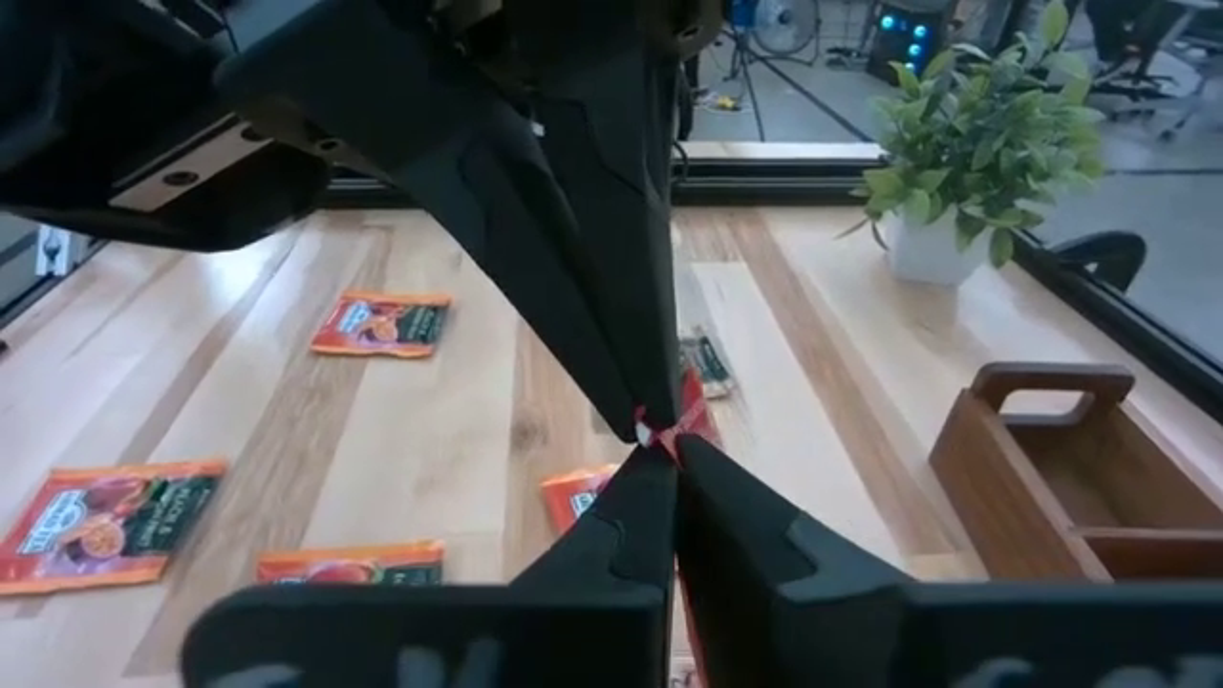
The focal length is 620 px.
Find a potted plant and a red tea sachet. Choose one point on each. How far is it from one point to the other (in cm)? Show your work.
Potted plant: at (990, 140), depth ≈ 38.2 cm
Red tea sachet: at (379, 323), depth ≈ 40.1 cm
Difference in the image plane ≈ 40.2 cm
Depth difference = 40.1 - 38.2 = 1.9 cm
Total distance = √(difference in the image plane² + depth difference²) = √(40.2² + 1.9²) = 40.2 cm
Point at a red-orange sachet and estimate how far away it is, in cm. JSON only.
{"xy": [104, 524], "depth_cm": 26.7}
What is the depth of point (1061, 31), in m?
0.372
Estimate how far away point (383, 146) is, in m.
0.095
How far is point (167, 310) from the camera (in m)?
0.405
